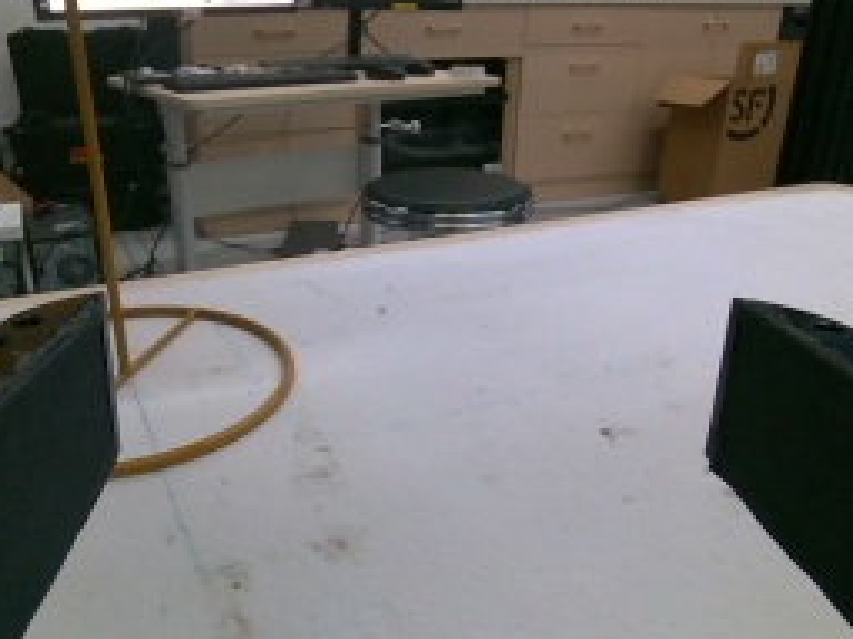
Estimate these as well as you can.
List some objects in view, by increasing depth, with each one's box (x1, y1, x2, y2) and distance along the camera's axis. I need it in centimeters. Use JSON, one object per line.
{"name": "black round stool", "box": [361, 167, 535, 234], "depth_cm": 128.1}
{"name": "black keyboard", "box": [157, 67, 355, 90], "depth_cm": 164.3}
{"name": "black keyboard", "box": [261, 54, 435, 74], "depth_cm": 188.1}
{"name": "white desk", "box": [140, 70, 498, 271], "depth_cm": 196.5}
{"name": "cardboard box", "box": [659, 43, 799, 201], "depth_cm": 273.6}

